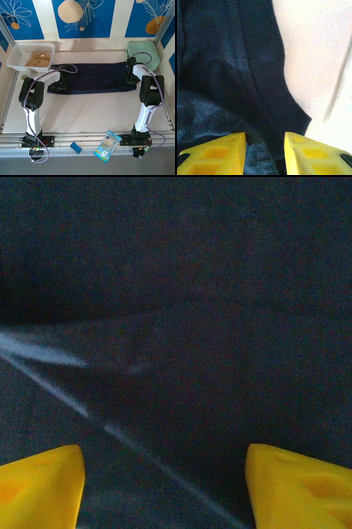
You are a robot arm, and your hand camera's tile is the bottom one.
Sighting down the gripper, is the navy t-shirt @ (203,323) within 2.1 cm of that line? No
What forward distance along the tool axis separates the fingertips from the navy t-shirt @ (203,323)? 11 mm
